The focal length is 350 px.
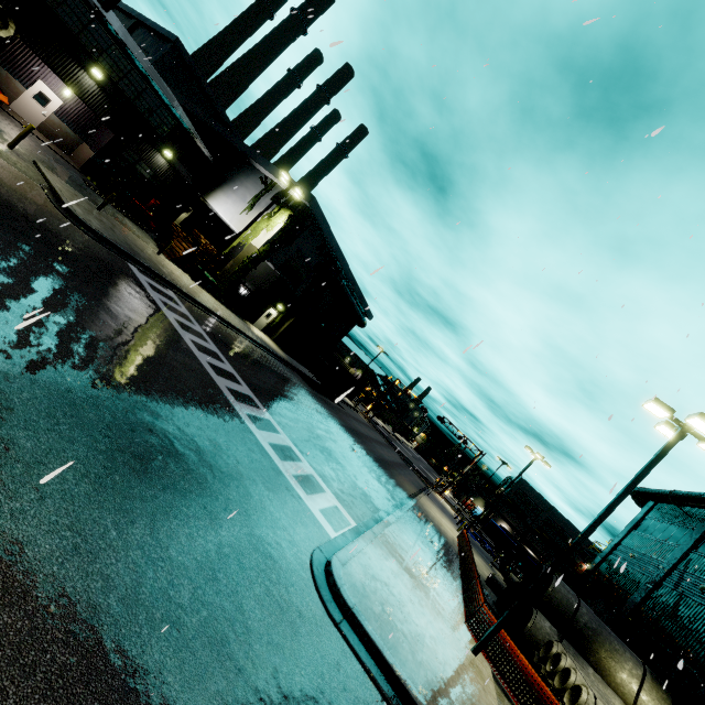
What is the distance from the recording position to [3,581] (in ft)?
10.7

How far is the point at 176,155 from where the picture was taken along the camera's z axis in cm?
2752

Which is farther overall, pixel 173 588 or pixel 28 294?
pixel 28 294

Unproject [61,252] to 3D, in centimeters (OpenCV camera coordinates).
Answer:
(-872, -298, 1055)

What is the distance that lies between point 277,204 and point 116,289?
18896 millimetres

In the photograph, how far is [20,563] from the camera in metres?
3.49

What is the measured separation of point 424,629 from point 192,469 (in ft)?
24.6

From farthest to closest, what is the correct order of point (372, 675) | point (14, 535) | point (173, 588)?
point (372, 675) → point (173, 588) → point (14, 535)

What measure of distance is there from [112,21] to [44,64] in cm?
543

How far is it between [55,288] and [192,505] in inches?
256

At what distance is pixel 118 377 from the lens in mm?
7637

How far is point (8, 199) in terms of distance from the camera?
10500mm

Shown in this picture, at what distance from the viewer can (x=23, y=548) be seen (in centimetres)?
362

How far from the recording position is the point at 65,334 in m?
7.31

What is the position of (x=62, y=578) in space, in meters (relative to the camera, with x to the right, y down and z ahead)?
(-3.03, 2.36, 3.68)

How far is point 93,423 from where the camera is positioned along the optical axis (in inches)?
231

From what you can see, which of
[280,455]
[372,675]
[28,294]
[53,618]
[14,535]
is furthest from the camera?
[280,455]

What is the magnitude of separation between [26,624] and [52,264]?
9362 mm

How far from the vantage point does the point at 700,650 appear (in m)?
16.6

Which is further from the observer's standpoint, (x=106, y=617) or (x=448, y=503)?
(x=448, y=503)

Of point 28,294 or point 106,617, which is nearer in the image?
point 106,617

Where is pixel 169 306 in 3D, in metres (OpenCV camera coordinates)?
(-8.06, -2.01, 15.50)

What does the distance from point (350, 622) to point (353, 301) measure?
110 ft
